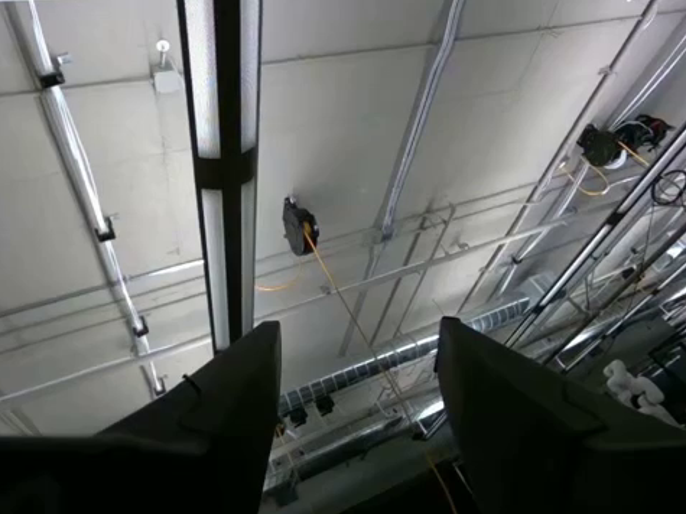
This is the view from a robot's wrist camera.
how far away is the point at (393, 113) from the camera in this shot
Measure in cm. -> It's roughly 240.5 centimeters from the lens.
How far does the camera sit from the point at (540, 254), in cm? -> 445.9 centimeters.
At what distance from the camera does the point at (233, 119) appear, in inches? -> 47.3 inches, roughly.
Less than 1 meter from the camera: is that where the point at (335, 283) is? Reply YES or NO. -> NO
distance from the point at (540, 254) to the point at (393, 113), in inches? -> It comes to 105.7 inches.
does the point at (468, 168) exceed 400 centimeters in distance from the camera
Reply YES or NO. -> NO
